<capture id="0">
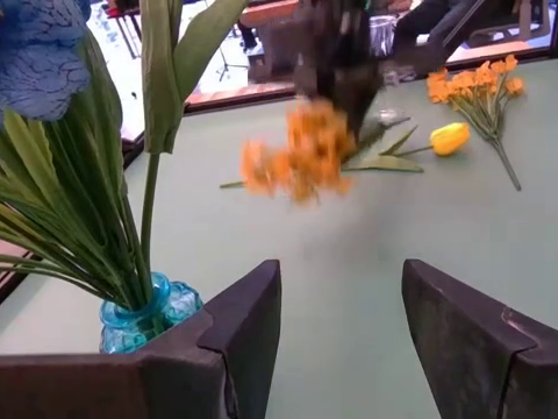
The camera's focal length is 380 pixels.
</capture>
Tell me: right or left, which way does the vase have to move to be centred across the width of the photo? right
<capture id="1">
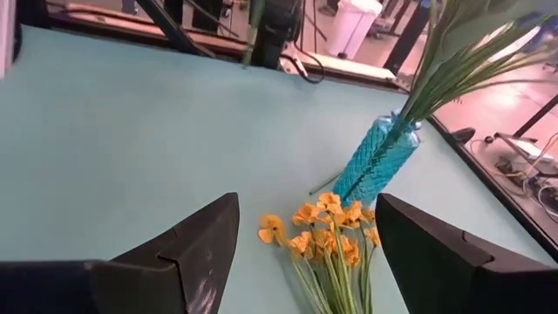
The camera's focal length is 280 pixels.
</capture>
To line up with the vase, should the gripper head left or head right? right
